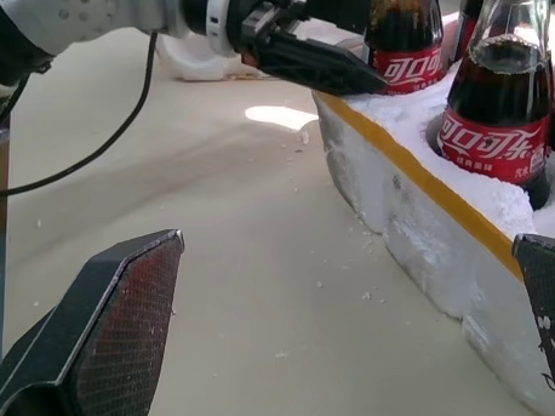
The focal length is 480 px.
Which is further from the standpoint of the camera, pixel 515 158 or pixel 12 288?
pixel 12 288

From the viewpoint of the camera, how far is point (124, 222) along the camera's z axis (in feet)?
1.300

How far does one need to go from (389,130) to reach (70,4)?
204 millimetres

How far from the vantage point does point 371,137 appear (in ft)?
0.883

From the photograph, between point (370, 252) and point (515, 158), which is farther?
point (370, 252)

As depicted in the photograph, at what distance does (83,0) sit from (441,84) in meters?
0.223

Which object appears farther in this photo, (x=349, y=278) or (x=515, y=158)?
(x=349, y=278)

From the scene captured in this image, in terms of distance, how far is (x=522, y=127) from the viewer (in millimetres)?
217

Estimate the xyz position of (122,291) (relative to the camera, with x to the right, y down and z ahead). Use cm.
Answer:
(-2.3, 1.2, 7.1)

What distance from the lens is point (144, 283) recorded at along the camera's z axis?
79mm

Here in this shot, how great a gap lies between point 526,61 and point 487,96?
2.1 centimetres

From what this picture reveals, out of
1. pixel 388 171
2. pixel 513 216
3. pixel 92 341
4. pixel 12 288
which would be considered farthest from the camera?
pixel 12 288

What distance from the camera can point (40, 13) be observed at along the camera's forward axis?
29.2cm

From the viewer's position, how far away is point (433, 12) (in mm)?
278

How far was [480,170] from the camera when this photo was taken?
0.232 m

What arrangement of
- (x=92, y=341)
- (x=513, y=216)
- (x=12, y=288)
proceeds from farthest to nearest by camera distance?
(x=12, y=288) > (x=513, y=216) > (x=92, y=341)

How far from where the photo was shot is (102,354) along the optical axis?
6.3 centimetres

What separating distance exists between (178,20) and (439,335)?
0.252m

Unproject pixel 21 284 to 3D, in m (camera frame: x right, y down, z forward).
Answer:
(-0.192, 0.057, 0.354)

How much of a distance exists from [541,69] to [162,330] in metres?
0.202

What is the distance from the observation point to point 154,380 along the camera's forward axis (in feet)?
0.268

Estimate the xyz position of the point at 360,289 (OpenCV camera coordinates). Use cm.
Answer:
(5.5, 5.4, 31.3)

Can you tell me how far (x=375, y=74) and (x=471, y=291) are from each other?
0.135 m
